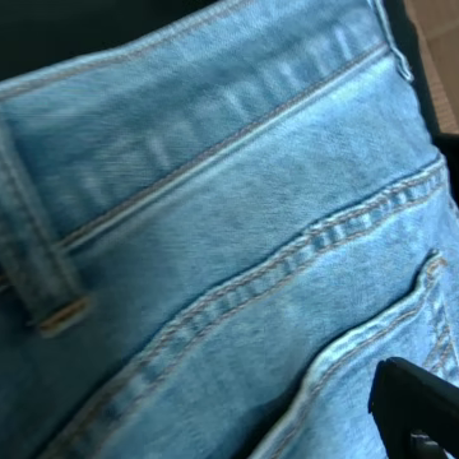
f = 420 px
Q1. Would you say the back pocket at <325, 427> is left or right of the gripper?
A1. My answer: right.

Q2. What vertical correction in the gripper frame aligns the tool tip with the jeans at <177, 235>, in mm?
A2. Move the gripper 25 millimetres up.

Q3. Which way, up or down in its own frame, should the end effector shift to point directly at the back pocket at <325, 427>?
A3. Move down.

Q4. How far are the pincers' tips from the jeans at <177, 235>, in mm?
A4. About 35 millimetres straight-line.

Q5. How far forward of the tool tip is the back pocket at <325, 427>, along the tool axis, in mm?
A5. About 18 millimetres.

